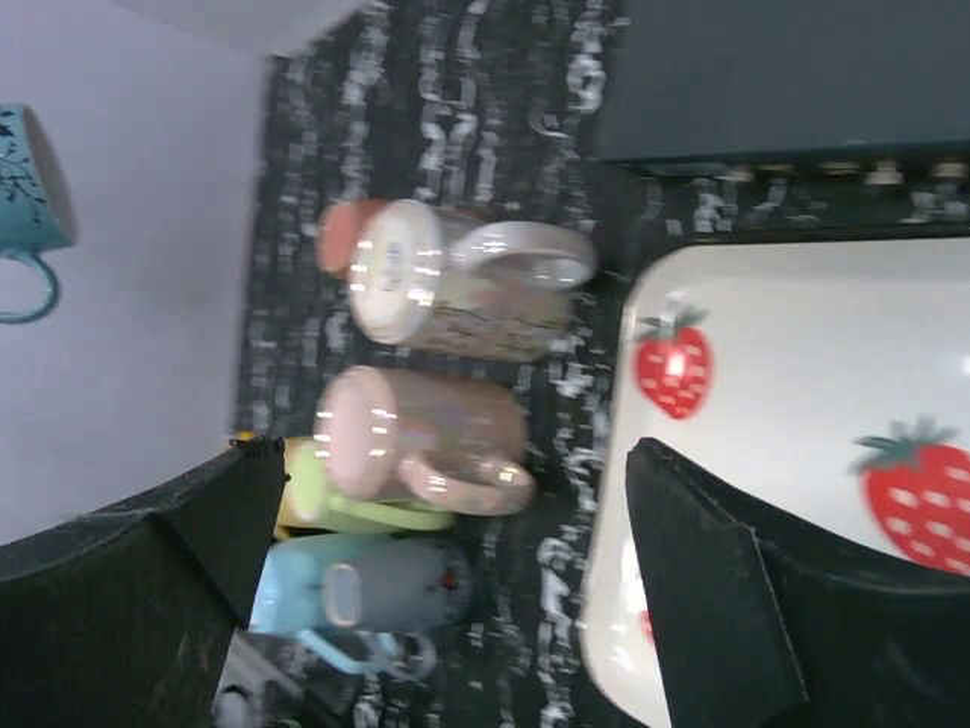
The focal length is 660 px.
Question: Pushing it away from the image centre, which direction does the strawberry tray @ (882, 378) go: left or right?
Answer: right

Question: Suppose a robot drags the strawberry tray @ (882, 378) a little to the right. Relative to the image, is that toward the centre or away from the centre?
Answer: away from the centre

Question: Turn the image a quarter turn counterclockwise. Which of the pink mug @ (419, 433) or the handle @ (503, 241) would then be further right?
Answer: the pink mug

